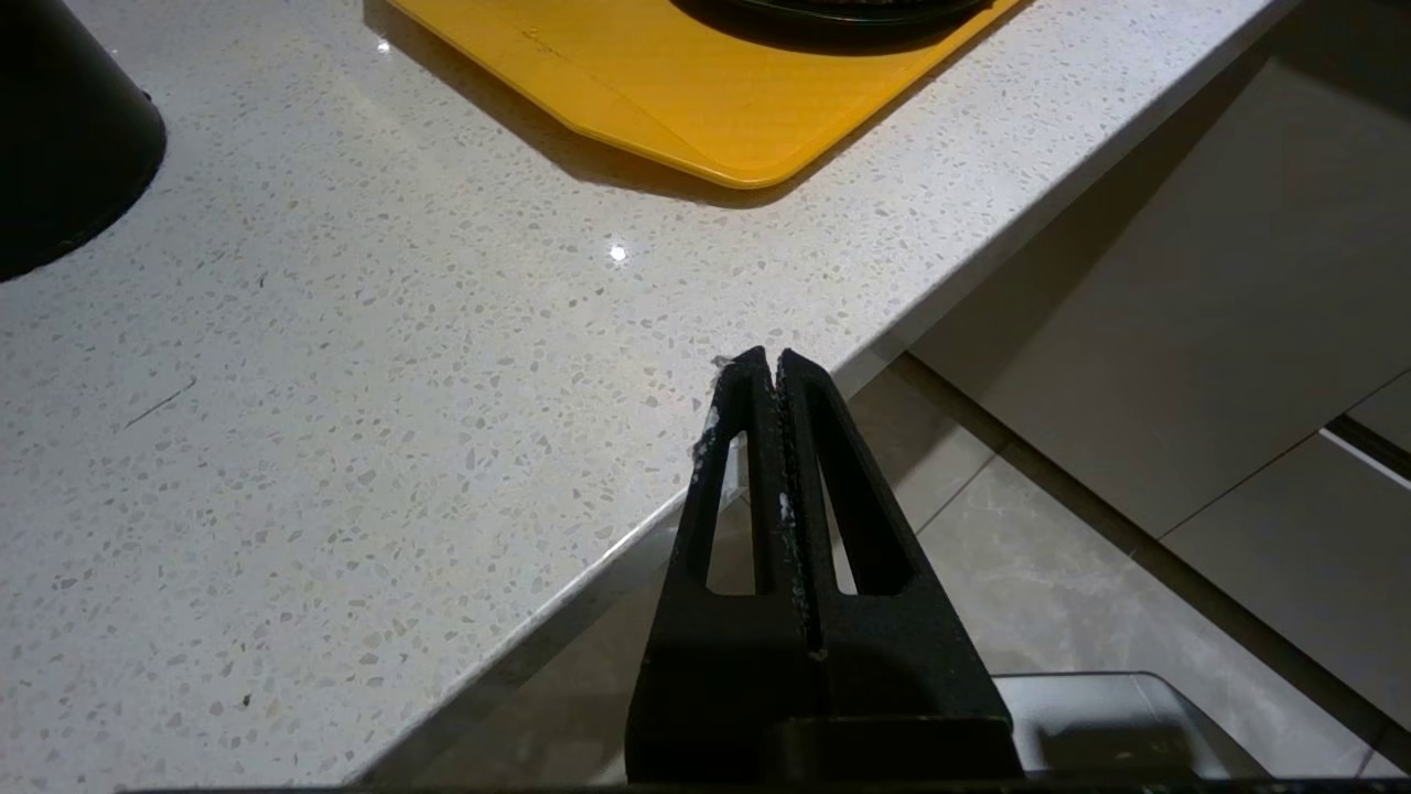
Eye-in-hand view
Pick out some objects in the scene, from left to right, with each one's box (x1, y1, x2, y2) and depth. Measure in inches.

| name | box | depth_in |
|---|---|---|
| black cylindrical container | [0, 0, 165, 281] | 10.7 |
| yellow cutting board | [391, 0, 1023, 189] | 13.0 |
| white cabinet | [913, 0, 1411, 536] | 26.8 |
| white cabinet | [1163, 436, 1411, 726] | 30.5 |

